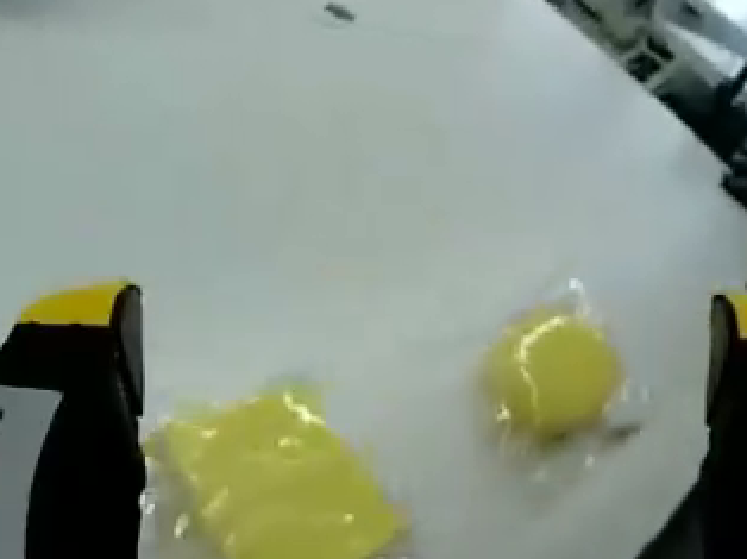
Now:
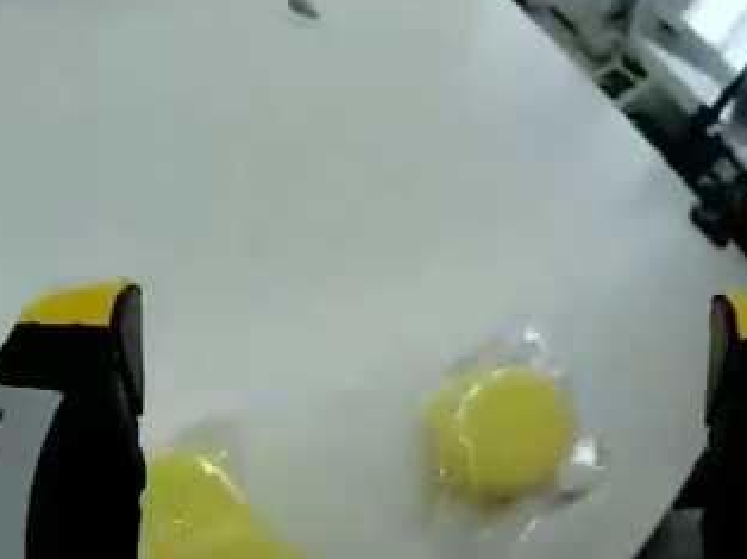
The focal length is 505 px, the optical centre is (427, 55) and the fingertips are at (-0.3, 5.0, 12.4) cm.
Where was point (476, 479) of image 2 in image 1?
[538, 415]
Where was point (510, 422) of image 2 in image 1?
[563, 364]
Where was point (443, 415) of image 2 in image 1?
[502, 358]
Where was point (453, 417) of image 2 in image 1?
[513, 358]
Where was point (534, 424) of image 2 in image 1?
[584, 366]
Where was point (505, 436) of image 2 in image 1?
[560, 376]
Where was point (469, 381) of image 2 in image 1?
[524, 327]
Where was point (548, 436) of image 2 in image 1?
[596, 378]
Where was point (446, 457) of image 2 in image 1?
[508, 396]
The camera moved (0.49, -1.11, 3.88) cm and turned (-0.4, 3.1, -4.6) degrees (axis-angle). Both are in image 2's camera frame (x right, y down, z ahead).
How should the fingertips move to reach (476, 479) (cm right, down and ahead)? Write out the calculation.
Same point in image 1: (538, 415)
Lens distortion: too large to triangulate
Estimated depth ≈ 17.9 cm
Right of the camera ≈ 2.4 cm
Down from the camera ≈ 20.5 cm
Offset = (right, down, depth) - fingertips = (2.4, 20.5, 17.9) - (-0.3, 5.0, 12.4) = (2.7, 15.5, 5.5) cm
Would the fingertips close on that exact spot? no
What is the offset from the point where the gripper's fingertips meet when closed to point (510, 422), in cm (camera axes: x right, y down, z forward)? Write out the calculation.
Same point in image 1: (563, 364)
Lens distortion: too large to triangulate
Estimated depth ≈ 20.9 cm
Right of the camera ≈ 4.3 cm
Down from the camera ≈ 19.0 cm
Offset = (right, down, depth) - fingertips = (4.3, 19.0, 20.9) - (-0.3, 5.0, 12.4) = (4.6, 14.0, 8.5) cm
Would the fingertips close on that exact spot? no
